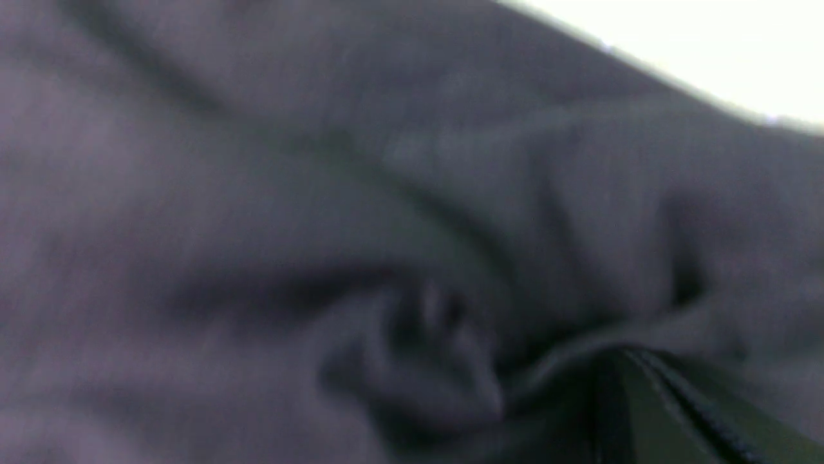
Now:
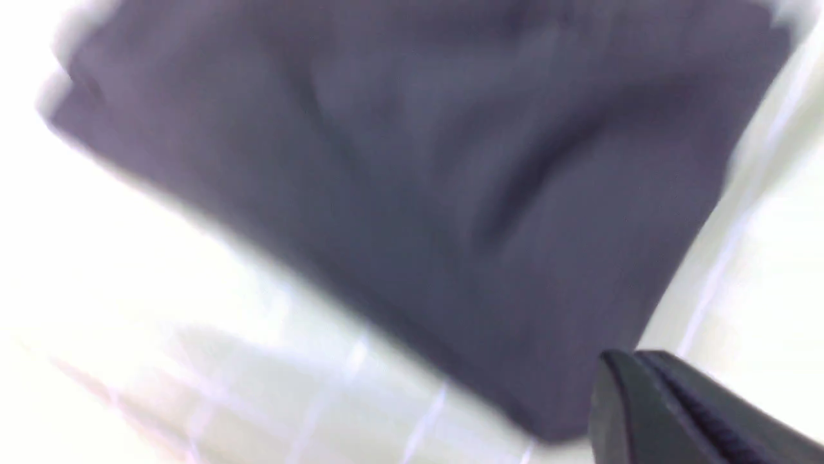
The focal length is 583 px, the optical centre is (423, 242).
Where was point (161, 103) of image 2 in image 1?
out of view
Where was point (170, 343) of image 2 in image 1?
out of view
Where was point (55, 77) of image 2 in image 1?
out of view
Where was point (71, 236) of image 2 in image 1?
out of view
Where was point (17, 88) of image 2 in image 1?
out of view
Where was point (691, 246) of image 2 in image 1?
out of view
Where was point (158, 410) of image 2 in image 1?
out of view
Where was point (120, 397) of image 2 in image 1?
out of view
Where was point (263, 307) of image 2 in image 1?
out of view
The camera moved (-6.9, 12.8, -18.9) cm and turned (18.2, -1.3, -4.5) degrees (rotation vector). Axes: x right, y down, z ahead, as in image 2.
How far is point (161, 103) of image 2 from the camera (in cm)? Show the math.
Same point in image 1: out of view, so can't triangulate
Depth by eye ≈ 34.1 cm
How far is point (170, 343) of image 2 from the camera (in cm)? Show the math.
Same point in image 1: out of view, so can't triangulate
Depth by eye ≈ 32.3 cm
